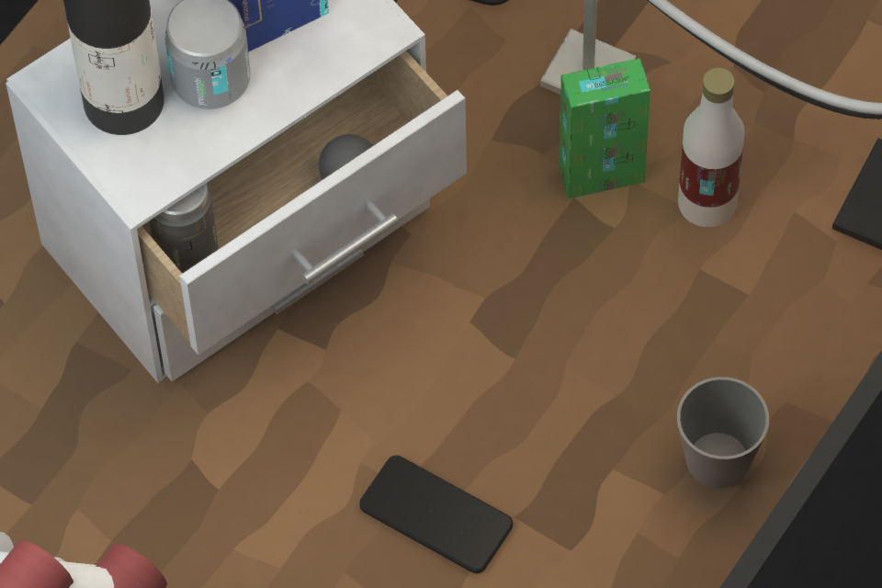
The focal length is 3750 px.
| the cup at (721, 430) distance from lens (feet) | 12.0 |
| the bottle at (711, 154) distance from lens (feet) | 12.0 |
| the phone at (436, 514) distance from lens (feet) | 11.9 |
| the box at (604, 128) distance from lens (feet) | 12.2 |
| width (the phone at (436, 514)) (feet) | 0.2 |
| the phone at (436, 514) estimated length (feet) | 0.5 |
